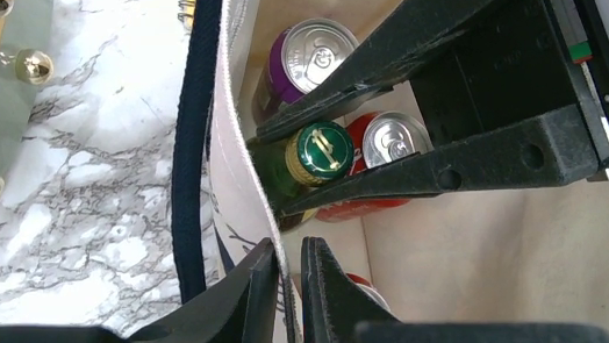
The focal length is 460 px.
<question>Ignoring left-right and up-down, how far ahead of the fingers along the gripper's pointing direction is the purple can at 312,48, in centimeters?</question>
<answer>17.2 cm.</answer>
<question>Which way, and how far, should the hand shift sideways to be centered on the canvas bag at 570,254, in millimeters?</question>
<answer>Right by 151 mm.</answer>
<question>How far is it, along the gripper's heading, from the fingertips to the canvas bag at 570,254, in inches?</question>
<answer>2.0 in.</answer>
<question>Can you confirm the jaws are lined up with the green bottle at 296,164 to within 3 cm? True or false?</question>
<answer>True.</answer>
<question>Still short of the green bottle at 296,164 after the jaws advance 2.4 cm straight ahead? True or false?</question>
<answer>True.</answer>
